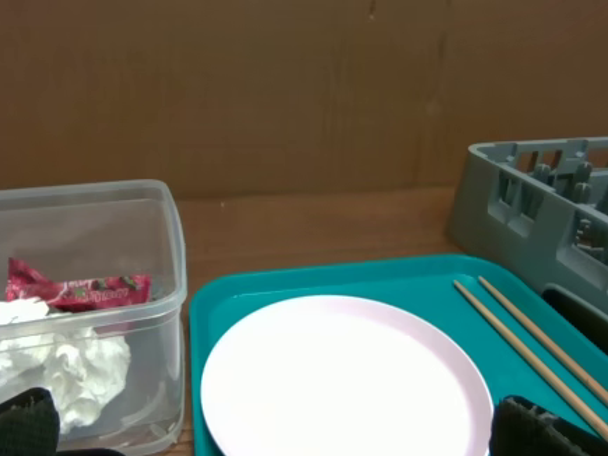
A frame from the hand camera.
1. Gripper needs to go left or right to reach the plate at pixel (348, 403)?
right
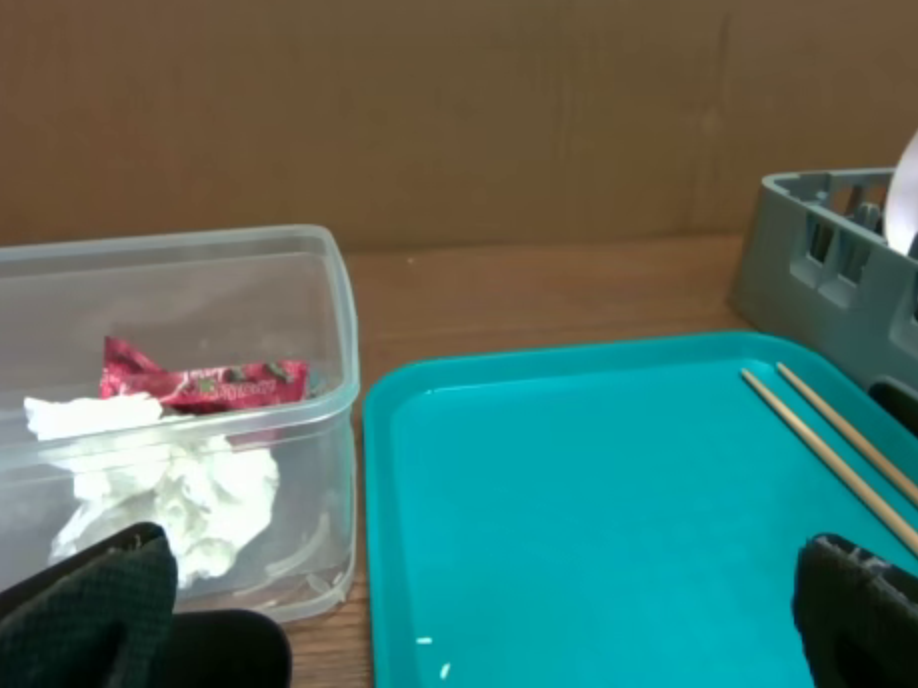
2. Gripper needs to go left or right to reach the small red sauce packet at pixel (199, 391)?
left
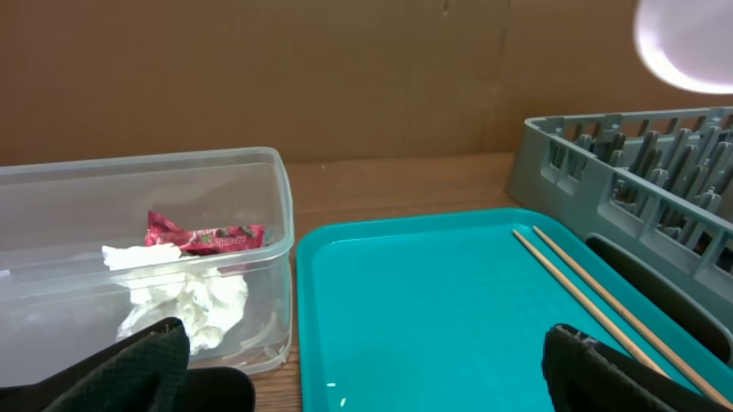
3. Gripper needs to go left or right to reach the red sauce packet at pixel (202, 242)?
left
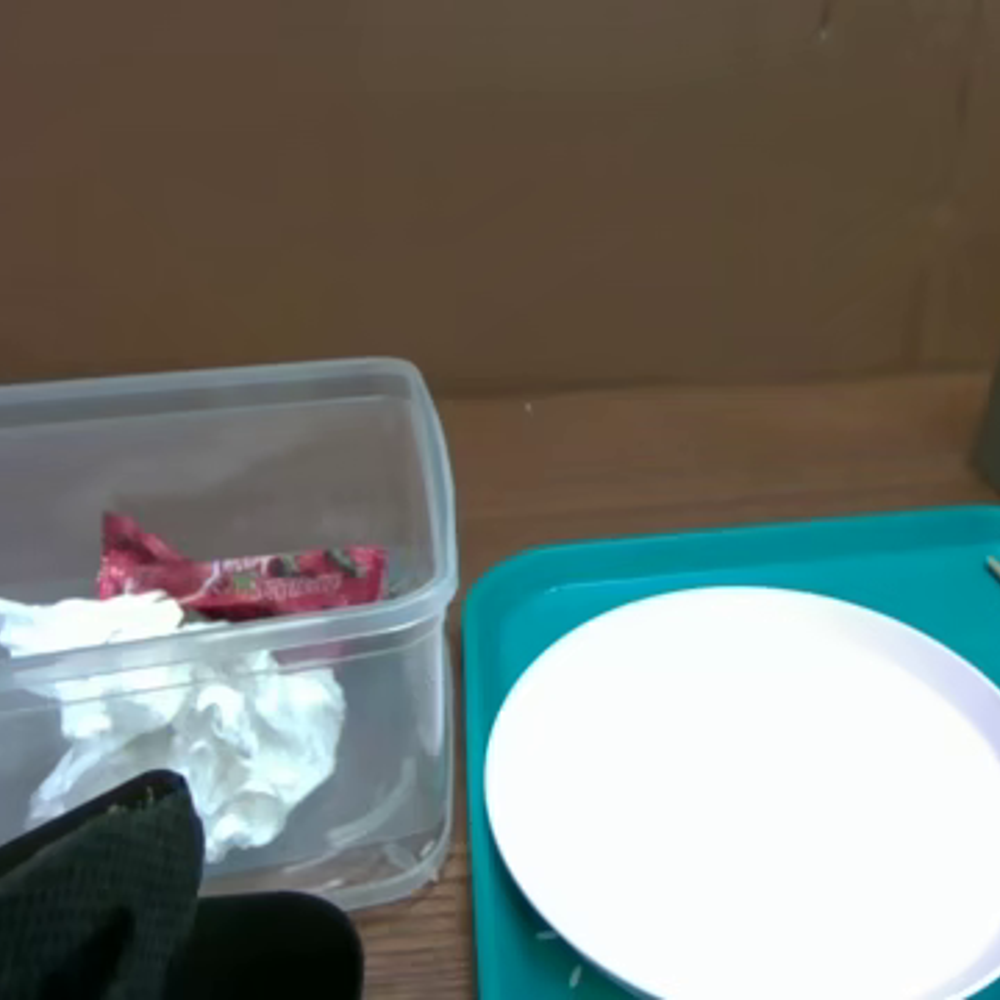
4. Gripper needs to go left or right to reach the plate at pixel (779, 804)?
right
